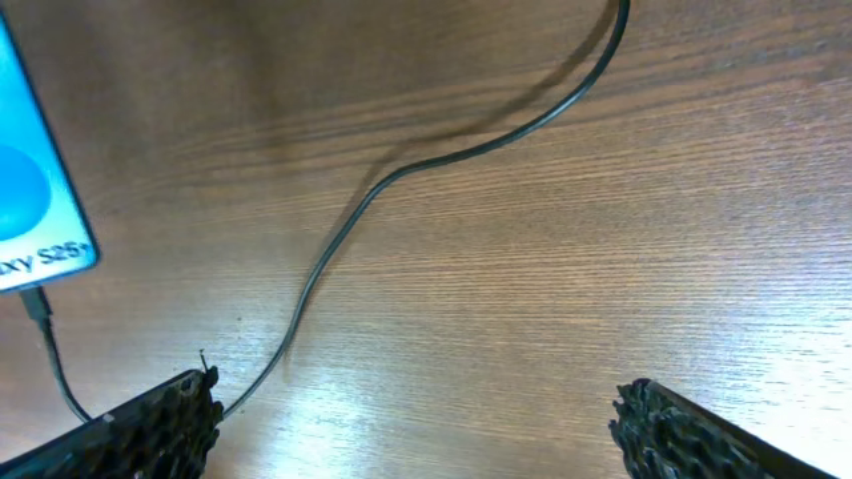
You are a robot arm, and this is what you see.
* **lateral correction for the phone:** left
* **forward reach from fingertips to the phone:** 142 mm
